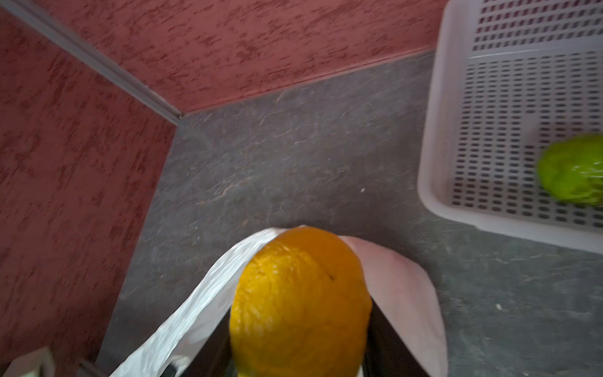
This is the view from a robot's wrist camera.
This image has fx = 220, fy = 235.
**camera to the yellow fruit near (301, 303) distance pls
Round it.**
7 centimetres, roughly.

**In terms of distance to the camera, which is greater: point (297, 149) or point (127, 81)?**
point (127, 81)

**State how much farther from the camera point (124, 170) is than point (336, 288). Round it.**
60 centimetres farther.

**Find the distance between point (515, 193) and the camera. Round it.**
Somewhere near 31 centimetres.

